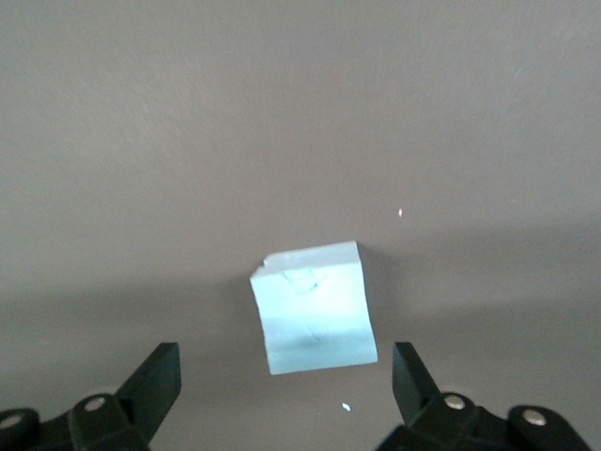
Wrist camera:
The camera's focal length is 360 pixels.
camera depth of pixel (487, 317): 10.0 inches
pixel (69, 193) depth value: 10.1 inches
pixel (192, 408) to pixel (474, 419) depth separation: 7.2 inches
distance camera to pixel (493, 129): 9.2 inches
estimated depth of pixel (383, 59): 9.1 inches
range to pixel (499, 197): 9.5 inches
